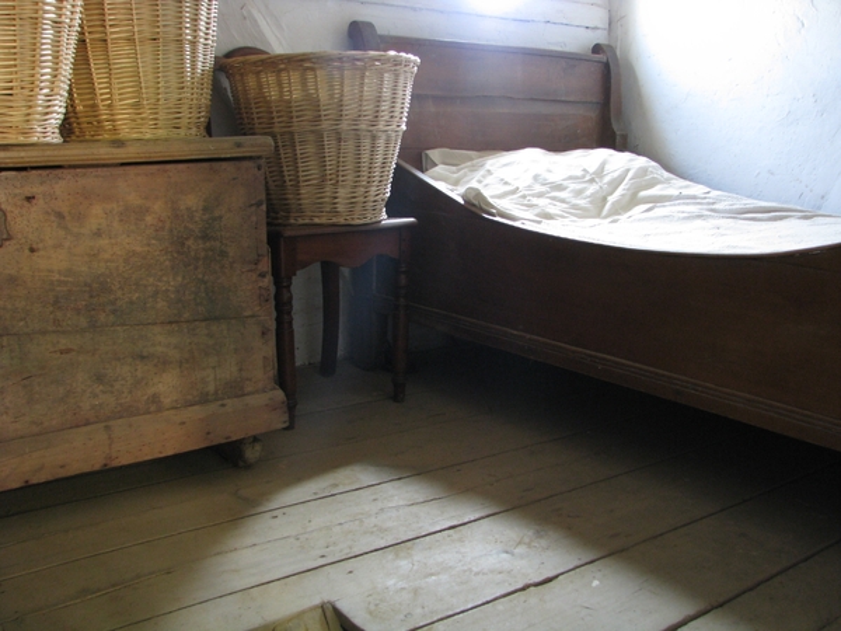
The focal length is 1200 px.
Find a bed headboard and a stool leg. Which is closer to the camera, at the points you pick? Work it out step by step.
Bed headboard: pixel (505, 94), depth ≈ 374.3 cm
Stool leg: pixel (400, 333), depth ≈ 321.0 cm
Comparison: 321.0 < 374.3
Closer to the camera: stool leg
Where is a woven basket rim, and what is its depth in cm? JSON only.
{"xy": [318, 58], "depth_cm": 280.0}
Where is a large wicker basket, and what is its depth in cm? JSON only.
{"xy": [325, 129], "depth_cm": 288.3}
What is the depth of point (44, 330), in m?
2.521
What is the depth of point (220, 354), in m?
2.733
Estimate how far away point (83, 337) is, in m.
2.566
